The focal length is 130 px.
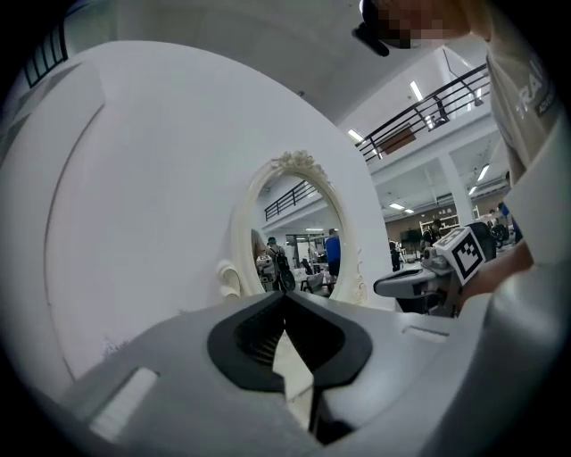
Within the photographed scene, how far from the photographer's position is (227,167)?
422 mm

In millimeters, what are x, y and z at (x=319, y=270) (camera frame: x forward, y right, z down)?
(571, 154, 191)

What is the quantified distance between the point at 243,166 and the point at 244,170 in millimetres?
21

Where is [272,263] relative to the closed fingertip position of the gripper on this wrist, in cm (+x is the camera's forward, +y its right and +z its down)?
(33.4, -5.0, 7.1)

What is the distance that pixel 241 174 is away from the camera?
440mm

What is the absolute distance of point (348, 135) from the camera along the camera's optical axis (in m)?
3.791

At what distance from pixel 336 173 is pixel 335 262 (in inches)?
20.53

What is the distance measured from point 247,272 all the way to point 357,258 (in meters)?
0.532

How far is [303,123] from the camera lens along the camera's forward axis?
2.414 ft

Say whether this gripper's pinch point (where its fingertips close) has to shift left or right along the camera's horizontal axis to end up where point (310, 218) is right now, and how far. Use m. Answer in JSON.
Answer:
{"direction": "right", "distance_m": 0.107}

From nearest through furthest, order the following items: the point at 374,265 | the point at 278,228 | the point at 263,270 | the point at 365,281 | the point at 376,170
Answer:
the point at 263,270
the point at 278,228
the point at 365,281
the point at 374,265
the point at 376,170

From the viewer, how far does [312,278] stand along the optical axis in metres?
0.538

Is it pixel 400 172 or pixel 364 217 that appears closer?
pixel 364 217

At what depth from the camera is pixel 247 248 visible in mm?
378

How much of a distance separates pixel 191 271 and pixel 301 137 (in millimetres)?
790

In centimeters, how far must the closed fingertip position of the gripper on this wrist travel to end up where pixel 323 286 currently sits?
51.5

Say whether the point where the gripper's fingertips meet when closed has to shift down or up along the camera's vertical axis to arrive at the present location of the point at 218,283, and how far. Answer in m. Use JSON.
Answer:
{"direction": "down", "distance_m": 0.099}

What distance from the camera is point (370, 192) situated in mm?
1021

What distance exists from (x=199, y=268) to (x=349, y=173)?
100.2 centimetres

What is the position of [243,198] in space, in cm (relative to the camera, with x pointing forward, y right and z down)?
(39.8, -12.8, -8.7)

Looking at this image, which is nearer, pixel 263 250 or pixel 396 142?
pixel 263 250

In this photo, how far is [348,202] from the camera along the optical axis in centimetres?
74.1

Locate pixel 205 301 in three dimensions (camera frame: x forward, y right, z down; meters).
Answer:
(0.302, -0.211, 0.198)

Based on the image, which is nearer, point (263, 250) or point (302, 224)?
point (263, 250)

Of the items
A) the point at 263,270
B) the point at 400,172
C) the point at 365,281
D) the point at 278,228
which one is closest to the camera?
the point at 263,270

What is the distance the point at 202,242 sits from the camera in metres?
0.340

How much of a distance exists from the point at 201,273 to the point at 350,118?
4849mm
